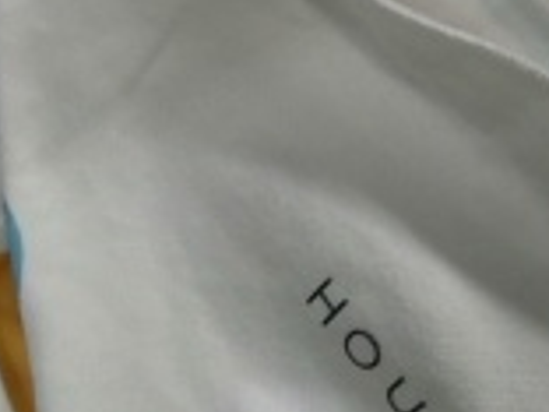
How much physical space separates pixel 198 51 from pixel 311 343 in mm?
74

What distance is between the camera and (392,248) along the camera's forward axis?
158 mm

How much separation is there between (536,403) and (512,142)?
0.154 ft

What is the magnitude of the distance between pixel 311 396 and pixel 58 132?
0.304ft

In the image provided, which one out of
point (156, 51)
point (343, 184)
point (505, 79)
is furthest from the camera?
point (156, 51)

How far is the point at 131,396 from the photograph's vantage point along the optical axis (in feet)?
0.58

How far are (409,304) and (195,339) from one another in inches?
2.00

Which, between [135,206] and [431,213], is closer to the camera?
[431,213]

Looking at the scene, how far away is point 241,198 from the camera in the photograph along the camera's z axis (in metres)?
0.18

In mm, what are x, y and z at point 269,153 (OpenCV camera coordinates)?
(-2, -12, 174)

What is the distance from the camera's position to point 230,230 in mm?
177

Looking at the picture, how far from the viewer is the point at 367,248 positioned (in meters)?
0.16

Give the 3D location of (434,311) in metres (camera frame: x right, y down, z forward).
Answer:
(0.030, 0.020, 0.152)

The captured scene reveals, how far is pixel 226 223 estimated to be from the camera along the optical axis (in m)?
0.18

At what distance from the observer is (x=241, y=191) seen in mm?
176

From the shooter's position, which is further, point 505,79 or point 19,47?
point 19,47

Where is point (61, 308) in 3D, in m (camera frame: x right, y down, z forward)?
(-0.053, 0.025, 0.186)

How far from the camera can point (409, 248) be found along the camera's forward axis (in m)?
0.16

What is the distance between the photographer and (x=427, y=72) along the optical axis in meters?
0.15

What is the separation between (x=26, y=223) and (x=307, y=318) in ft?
0.25

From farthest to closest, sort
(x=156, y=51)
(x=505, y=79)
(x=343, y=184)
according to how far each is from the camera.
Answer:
(x=156, y=51)
(x=343, y=184)
(x=505, y=79)

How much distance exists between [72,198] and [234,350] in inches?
2.36

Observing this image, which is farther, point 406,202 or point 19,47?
point 19,47
